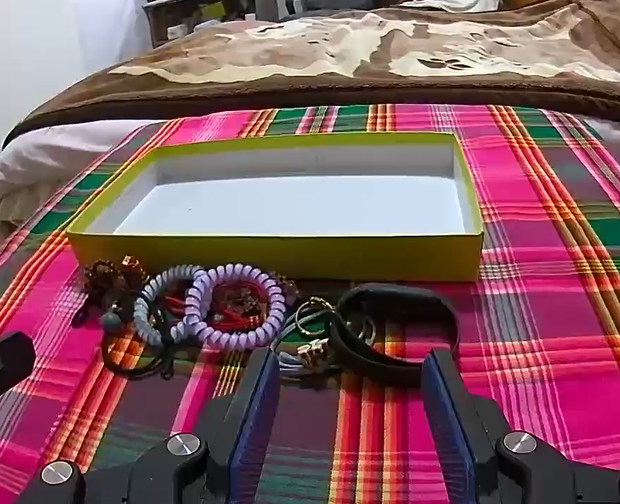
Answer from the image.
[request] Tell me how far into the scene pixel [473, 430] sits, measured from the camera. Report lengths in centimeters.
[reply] From the lens, pixel [473, 430] is about 7.8cm away.
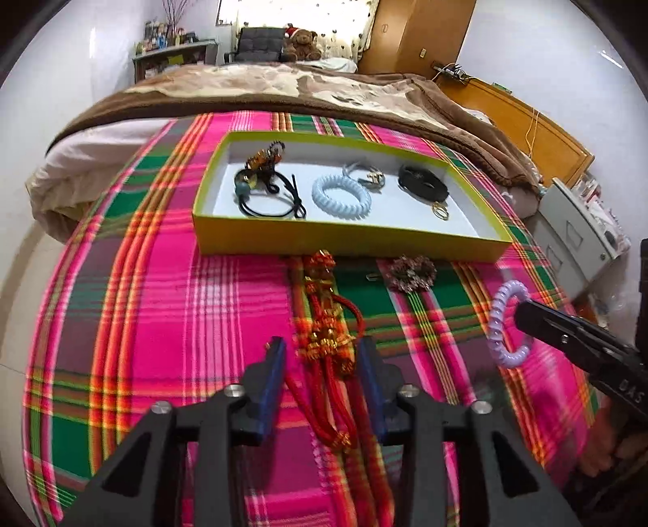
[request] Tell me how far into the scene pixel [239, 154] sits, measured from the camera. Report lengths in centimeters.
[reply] From the lens, pixel [239, 154] is about 23.3cm away.
